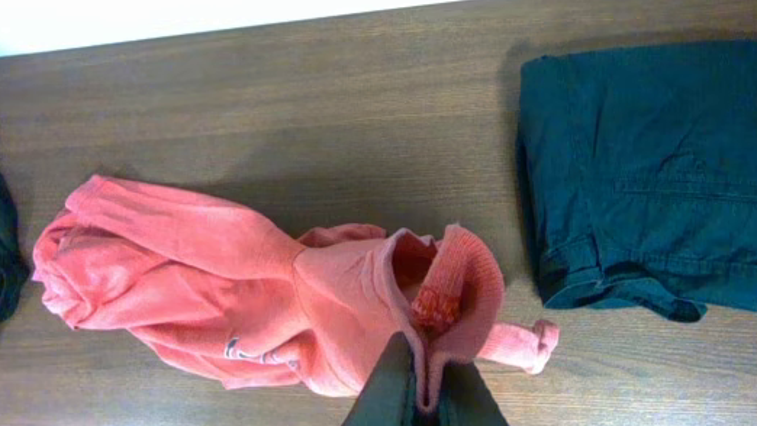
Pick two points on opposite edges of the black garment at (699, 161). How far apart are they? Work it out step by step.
True span ~ 24.9 cm
Endpoints: (687, 44), (715, 303)
Span in pixels = sqrt((715 - 687)**2 + (303 - 44)**2) = 261 px
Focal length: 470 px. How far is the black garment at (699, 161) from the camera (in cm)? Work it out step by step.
Distance from the camera = focal length * true span / span in pixels = 470 * 24.9 / 261 = 44.8 cm
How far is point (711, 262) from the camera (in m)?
0.41
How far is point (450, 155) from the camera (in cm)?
52.3
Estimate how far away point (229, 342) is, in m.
0.45
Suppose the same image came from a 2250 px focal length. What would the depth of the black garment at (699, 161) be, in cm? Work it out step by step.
Distance from the camera = focal length * true span / span in pixels = 2250 * 24.9 / 261 = 214.7 cm
